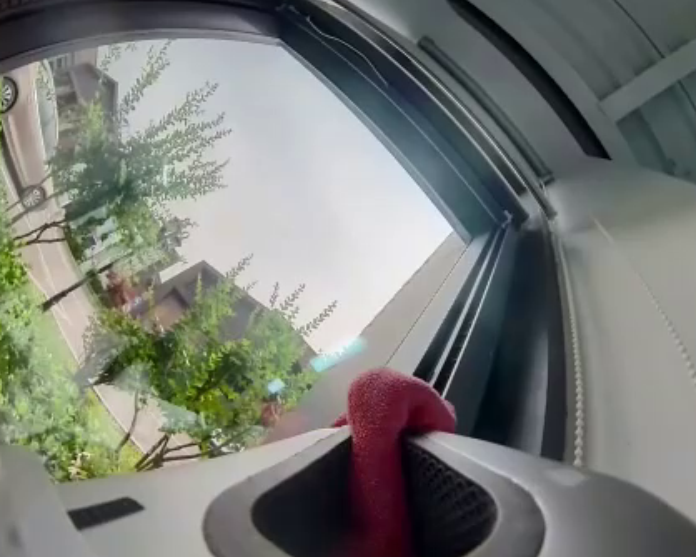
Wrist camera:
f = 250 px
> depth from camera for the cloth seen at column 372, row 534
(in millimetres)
Roughly 66mm.
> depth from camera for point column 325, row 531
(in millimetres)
Roughly 66mm.
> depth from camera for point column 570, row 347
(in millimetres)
Roughly 147mm.
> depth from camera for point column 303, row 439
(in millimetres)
Roughly 84mm.
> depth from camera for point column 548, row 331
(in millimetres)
Roughly 159mm.
